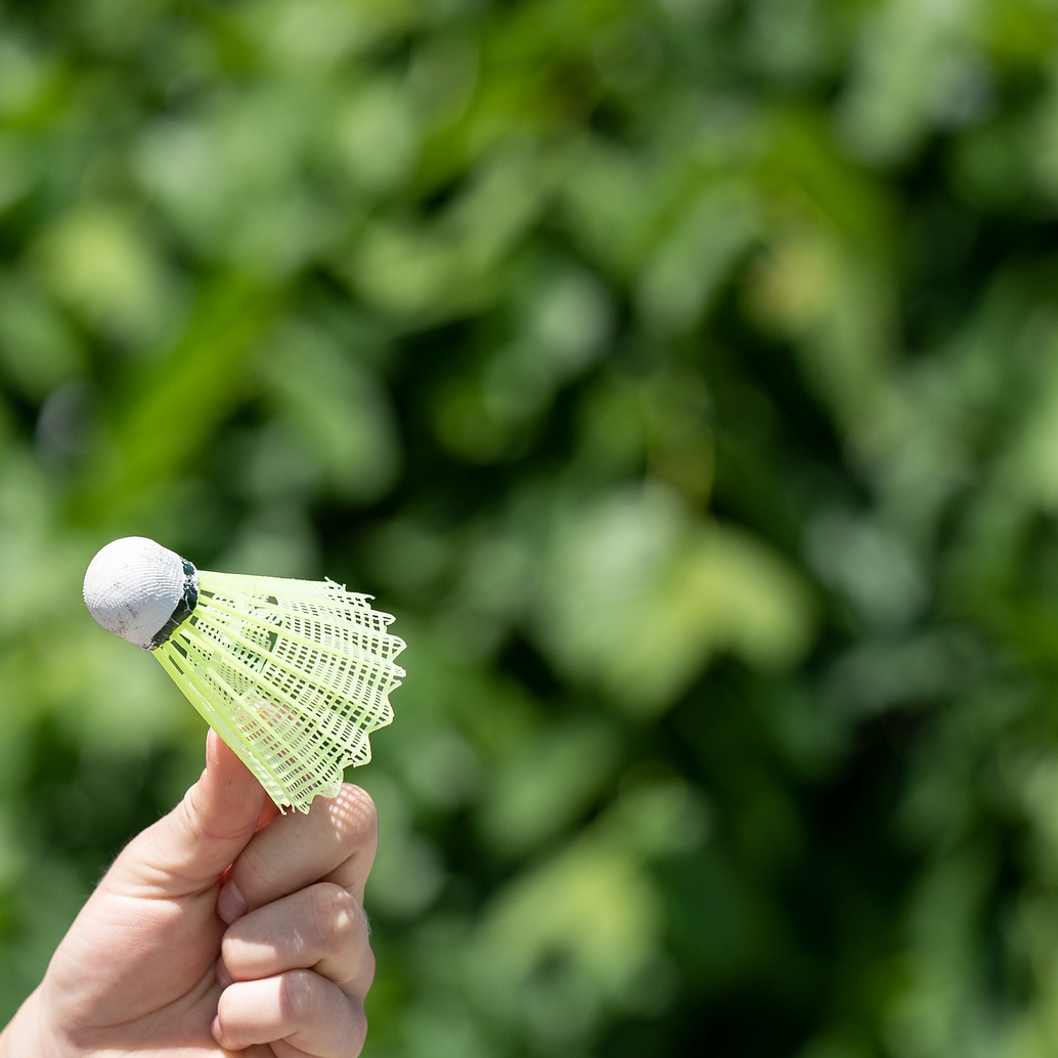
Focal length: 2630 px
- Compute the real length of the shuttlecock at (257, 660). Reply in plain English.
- It's about 3.1 inches long.
